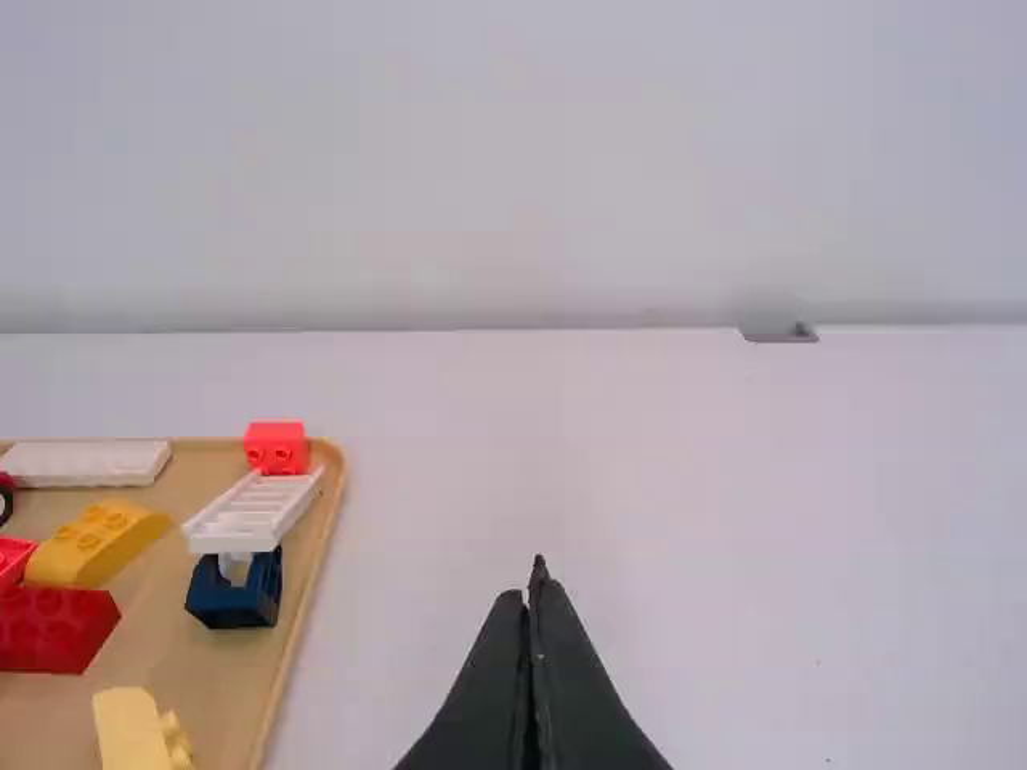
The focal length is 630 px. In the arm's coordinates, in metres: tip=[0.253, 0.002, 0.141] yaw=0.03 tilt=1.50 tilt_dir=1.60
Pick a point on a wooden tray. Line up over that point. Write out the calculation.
Wooden tray: at (225, 690)
Spot straight below the gripper: below the image
Error right in the image ≈ -0.135 m
Error up in the image ≈ 0.107 m
Image right, in the arm's axes = (cos(yaw), sin(yaw)) = (cos(0.03), sin(0.03)) = (1.000, 0.030)
Image up, in the arm's axes = (-sin(yaw), cos(yaw)) = (-0.030, 1.000)
Move = error right · image right + error up · image up = -0.135 · (1.000, 0.030) + 0.107 · (-0.030, 1.000) = (-0.138, 0.103) m
New position = tip + move = (0.253, 0.002) + (-0.138, 0.103) = (0.115, 0.105) m
Length of the move = √((-0.138)² + 0.103²) = 0.172 m
Lined up before moving (within 0.02 m)? 0.172 ≥ 0.02, so no
